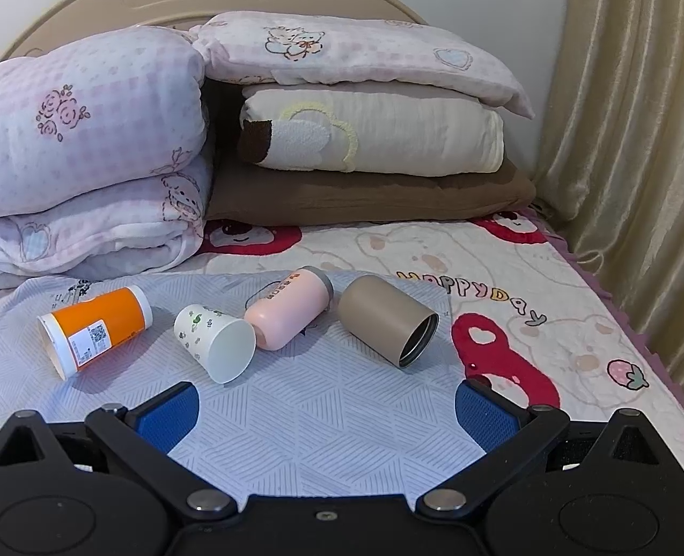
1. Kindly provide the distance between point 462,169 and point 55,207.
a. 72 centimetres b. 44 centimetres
a
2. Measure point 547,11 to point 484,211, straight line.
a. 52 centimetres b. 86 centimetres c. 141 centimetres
b
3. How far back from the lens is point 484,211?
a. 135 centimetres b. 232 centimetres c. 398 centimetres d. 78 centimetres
d
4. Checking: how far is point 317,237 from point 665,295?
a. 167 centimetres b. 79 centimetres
b
